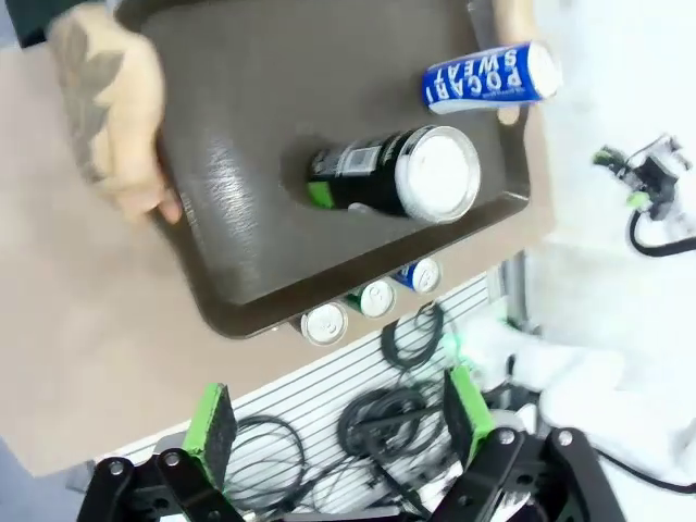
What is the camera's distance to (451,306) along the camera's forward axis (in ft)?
3.068

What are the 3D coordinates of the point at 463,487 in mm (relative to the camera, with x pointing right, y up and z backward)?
(28, -53, -81)

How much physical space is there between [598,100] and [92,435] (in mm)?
1179

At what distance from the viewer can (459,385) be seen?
0.125 metres

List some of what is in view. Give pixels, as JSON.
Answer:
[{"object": "Pepsi can", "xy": [397, 175]}, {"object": "tray", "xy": [251, 131]}, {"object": "Pocari can", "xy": [489, 76]}]

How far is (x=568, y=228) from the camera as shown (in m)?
0.930

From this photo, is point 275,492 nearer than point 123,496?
No

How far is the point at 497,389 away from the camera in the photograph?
1081mm

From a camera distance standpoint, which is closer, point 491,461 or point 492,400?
point 491,461

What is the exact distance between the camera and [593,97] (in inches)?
29.03

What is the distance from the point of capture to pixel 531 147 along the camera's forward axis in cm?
77.6

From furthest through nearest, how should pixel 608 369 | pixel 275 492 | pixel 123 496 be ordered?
pixel 275 492
pixel 608 369
pixel 123 496

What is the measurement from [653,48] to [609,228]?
1.511 feet

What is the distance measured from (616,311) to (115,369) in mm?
1111

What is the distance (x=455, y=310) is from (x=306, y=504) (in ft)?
1.975

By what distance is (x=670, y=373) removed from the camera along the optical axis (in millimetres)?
761

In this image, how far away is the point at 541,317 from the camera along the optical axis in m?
1.097

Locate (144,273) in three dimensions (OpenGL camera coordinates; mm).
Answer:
(-263, -10, -469)
